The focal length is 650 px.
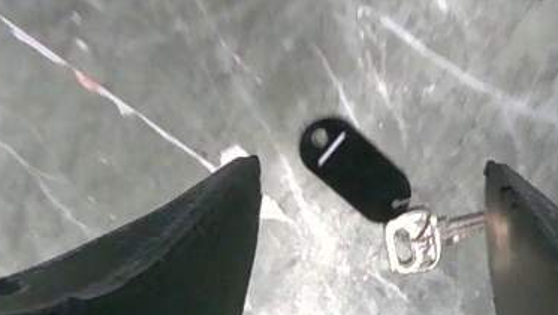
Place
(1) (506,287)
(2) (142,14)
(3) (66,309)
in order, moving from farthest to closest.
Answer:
(2) (142,14)
(1) (506,287)
(3) (66,309)

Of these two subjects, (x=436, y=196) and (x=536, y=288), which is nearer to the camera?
(x=536, y=288)

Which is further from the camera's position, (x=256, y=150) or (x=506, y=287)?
(x=256, y=150)

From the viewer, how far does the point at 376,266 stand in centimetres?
24.8

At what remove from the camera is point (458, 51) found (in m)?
0.234

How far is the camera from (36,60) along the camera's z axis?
226mm

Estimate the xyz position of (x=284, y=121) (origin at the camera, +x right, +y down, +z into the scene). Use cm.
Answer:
(0.3, -1.3, 23.5)

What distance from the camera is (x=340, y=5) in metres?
0.228

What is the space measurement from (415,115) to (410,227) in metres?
0.043

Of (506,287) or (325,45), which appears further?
(325,45)

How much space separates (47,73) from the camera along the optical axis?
0.227m

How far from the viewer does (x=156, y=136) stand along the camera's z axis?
0.233m

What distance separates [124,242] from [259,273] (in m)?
0.147

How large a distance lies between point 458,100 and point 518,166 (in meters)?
0.037

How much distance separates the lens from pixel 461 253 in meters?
0.249

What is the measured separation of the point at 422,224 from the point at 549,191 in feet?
0.178

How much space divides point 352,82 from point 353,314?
0.290 feet

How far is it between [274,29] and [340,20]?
0.078ft

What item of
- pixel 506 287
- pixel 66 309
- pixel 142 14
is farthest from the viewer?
pixel 142 14

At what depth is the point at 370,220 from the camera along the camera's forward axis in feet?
0.800

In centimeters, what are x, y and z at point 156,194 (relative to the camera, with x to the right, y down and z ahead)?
(-4.1, 1.2, 23.7)

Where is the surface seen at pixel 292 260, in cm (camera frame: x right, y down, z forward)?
(0.6, 3.8, 24.5)

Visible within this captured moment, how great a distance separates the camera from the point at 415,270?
0.817 ft
